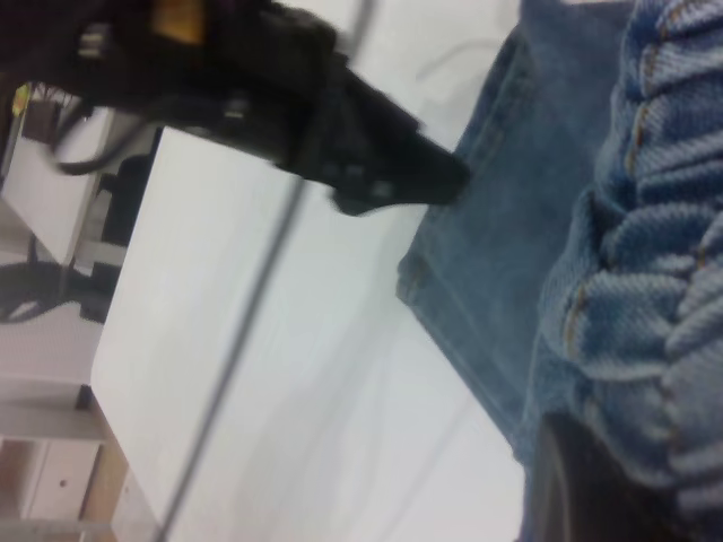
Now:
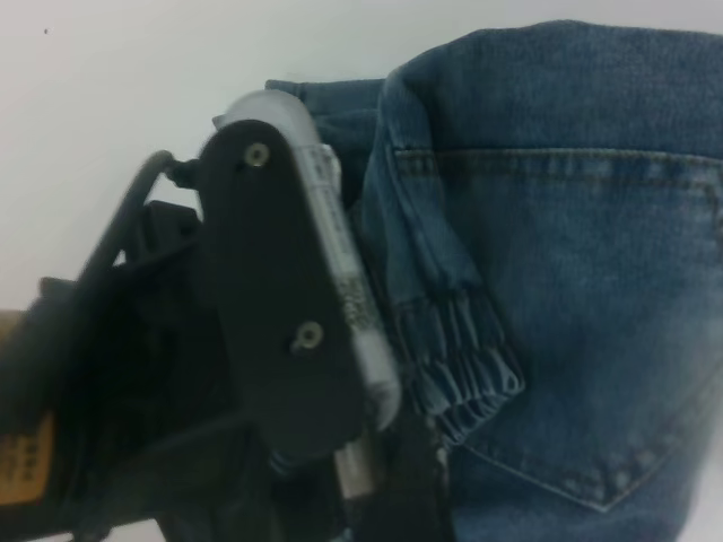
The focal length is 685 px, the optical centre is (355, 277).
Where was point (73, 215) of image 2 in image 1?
[350, 241]
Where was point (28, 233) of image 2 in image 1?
[306, 256]
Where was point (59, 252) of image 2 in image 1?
[332, 275]
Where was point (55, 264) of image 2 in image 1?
[327, 286]
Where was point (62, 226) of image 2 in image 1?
[338, 251]
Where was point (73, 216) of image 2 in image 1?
[350, 242]
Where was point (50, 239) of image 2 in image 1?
[325, 263]
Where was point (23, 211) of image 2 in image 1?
[304, 236]
